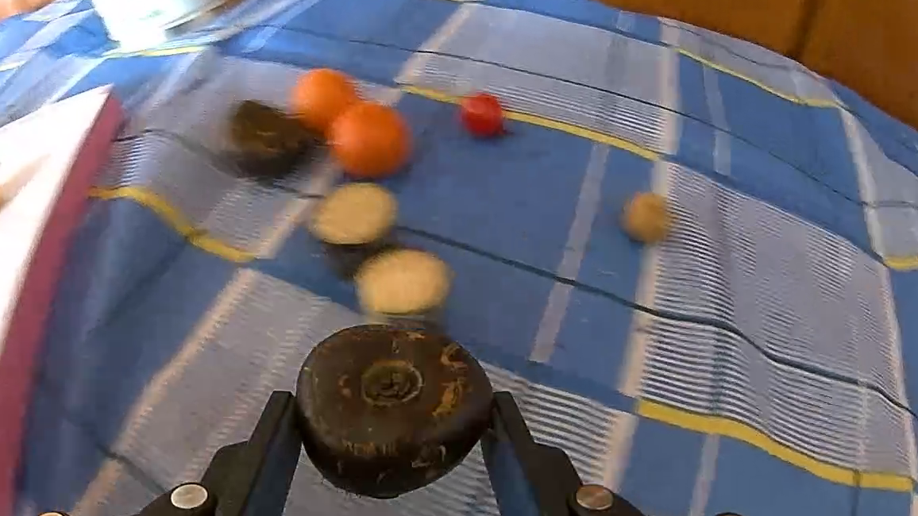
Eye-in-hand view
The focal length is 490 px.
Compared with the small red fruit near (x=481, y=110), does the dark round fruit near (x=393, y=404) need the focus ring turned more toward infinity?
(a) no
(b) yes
(a) no
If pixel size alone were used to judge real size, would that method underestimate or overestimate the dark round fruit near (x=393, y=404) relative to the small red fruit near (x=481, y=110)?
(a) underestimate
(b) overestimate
(b) overestimate
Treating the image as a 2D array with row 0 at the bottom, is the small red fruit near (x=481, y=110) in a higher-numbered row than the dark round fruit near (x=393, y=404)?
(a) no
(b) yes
(b) yes
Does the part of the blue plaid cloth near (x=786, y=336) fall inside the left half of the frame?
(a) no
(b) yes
(a) no
